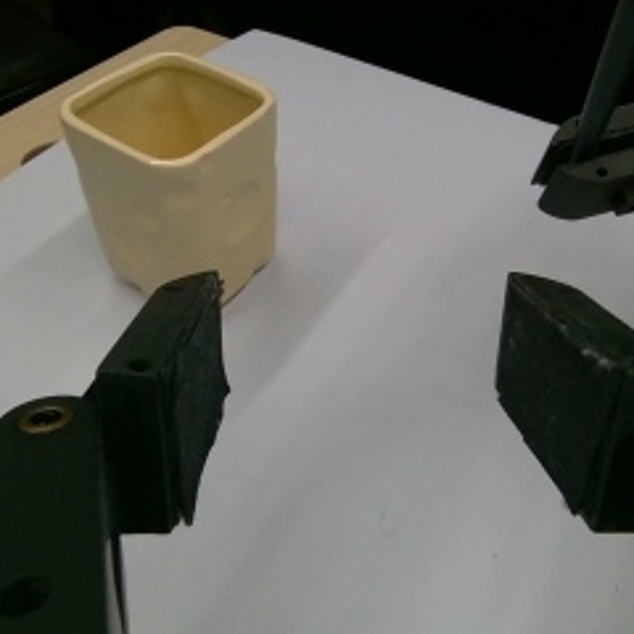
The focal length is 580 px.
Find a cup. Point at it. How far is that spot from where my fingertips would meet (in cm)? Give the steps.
Where the fingertips would meet: pixel (375, 327), depth: about 11.2 cm
Cup: pixel (170, 128), depth: about 32.4 cm
Forward = object depth - fingertip depth = 32.4 - 11.2 = 21.2 cm
Right of the fingertips: about -9.7 cm
Down from the fingertips: about -10.9 cm
Distance = sqrt(forward^2 + right^2 + down^2) = sqrt(21.2^2 + (-9.7)^2 + (-10.9)^2) = 25.7 cm
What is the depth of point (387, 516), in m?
0.261
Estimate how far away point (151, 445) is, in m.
0.077
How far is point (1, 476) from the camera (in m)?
0.062
